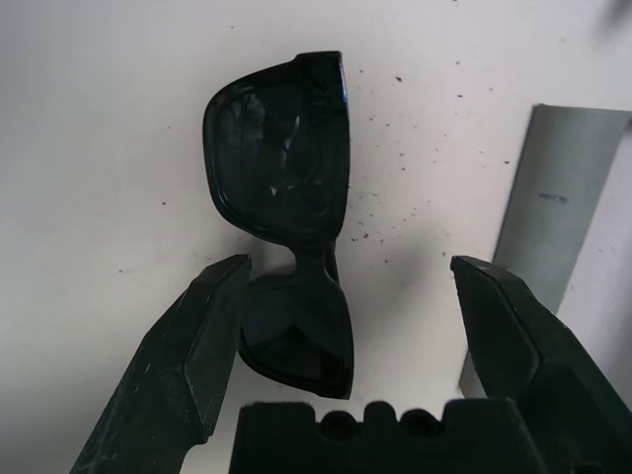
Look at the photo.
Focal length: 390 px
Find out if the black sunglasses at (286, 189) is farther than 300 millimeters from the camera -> no
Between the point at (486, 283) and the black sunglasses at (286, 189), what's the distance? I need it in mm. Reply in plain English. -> A string stretched from the point at (486, 283) to the black sunglasses at (286, 189) would measure 66 millimeters.
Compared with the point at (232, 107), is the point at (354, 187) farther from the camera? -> yes
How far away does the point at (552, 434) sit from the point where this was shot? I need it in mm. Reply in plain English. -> The camera is separated from the point at (552, 434) by 77 millimeters.
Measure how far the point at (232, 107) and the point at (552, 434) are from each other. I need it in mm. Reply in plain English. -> In the real scene, the point at (232, 107) and the point at (552, 434) are separated by 117 millimeters, point to point.
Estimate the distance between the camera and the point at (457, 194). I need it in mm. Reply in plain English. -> The point at (457, 194) sits 165 millimeters from the camera.
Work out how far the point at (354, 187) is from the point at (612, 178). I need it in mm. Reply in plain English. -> A string stretched from the point at (354, 187) to the point at (612, 178) would measure 122 millimeters.
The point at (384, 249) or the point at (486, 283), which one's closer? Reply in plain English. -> The nearer to the camera, of the point at (486, 283) and the point at (384, 249), is the point at (486, 283).
